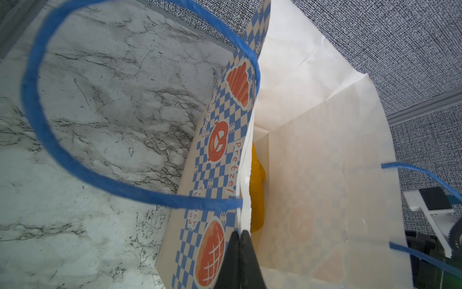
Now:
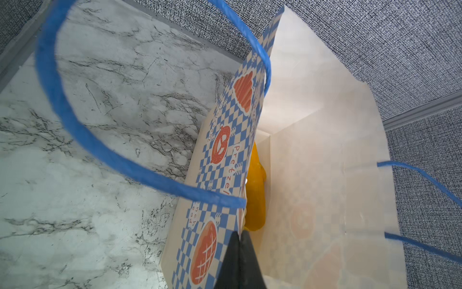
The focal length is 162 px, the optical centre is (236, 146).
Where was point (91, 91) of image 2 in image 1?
[80, 86]
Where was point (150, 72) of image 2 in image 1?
[143, 66]
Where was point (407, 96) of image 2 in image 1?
[410, 91]
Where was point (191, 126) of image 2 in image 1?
[188, 123]
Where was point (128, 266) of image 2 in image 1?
[123, 270]
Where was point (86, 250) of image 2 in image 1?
[78, 255]
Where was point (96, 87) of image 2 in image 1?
[85, 82]
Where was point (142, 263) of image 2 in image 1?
[137, 266]
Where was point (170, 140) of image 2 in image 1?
[165, 138]
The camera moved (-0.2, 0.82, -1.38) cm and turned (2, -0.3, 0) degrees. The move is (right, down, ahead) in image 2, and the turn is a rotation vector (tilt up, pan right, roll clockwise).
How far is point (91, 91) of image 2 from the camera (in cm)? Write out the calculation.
In image 1: (80, 86)
Lens distortion: small
Corrected for the turn = (80, 86) rotated by (-2, 0.3, 0) degrees = (84, 93)
Disparity in x = 84 - 91 = -7 px, too small to triangulate
Depth by eye ≈ 30.1 cm
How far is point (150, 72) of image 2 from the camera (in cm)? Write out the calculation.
In image 1: (143, 66)
Lens distortion: small
Corrected for the turn = (143, 66) rotated by (-2, 0.3, 0) degrees = (146, 73)
Disparity in x = 146 - 150 = -4 px, too small to triangulate
Depth by eye ≈ 36.2 cm
